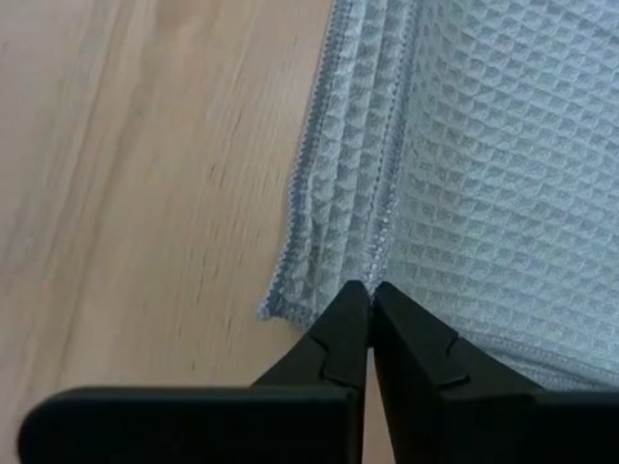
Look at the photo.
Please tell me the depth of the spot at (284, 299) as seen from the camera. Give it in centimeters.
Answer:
13
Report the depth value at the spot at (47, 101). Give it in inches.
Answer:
5
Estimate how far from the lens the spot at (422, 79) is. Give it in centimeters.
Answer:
14
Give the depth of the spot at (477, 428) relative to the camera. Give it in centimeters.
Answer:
5
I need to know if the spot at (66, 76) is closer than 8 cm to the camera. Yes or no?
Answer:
No.
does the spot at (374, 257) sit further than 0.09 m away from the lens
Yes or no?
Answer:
Yes.
